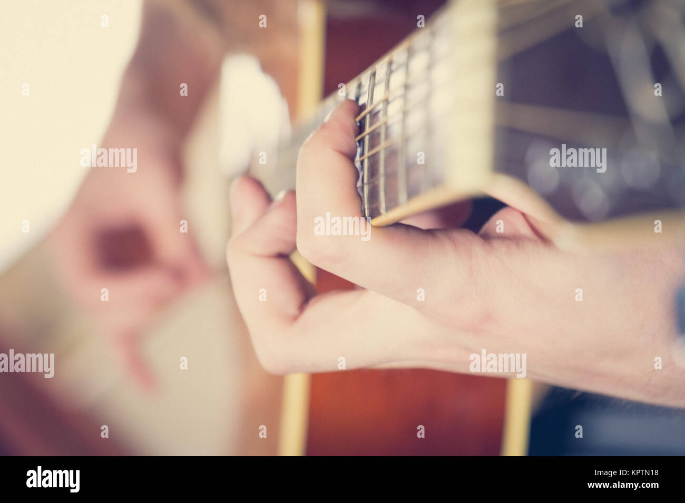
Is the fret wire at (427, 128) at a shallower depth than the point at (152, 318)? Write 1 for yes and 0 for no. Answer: 1
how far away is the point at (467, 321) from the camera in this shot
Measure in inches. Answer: 6.6
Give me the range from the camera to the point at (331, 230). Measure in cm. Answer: 15.5
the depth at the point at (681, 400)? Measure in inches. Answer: 7.5
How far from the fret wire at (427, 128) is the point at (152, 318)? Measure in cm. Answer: 12.5
